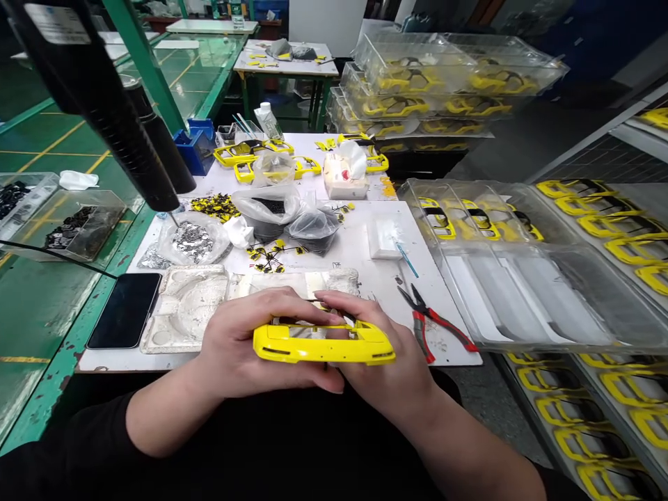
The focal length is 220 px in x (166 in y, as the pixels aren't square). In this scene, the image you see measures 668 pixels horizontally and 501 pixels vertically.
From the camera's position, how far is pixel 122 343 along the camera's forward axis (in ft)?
0.928

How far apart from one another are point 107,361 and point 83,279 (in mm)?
222

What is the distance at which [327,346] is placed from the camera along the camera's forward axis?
132 millimetres

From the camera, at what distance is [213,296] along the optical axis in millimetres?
322

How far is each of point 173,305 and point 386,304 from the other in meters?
0.351

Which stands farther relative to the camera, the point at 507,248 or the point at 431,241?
the point at 507,248

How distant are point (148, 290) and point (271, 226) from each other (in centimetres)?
27.3

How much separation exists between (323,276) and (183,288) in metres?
0.234

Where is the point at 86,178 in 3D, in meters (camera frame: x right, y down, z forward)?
(-0.648, -0.255, 0.466)

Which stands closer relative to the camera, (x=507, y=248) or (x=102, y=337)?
(x=102, y=337)

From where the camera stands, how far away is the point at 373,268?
0.460m

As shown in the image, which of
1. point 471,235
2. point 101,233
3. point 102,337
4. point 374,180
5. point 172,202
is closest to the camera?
point 172,202

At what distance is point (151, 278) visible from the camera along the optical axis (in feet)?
1.145

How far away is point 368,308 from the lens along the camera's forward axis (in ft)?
0.675

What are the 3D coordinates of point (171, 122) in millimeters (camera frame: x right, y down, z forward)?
(-451, -475, 543)

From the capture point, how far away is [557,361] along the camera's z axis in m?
1.107

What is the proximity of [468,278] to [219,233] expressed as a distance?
2.128 ft

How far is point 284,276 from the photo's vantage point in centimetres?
39.2

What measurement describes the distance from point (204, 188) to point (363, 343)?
1.985ft

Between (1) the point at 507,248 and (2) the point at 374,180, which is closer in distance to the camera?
(2) the point at 374,180

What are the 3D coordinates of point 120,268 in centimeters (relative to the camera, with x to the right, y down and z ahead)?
(-41.0, 4.7, 35.2)

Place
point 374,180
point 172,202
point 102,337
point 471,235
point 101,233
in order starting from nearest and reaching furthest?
point 172,202 < point 102,337 < point 101,233 < point 374,180 < point 471,235

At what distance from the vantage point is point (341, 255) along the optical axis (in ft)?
1.526
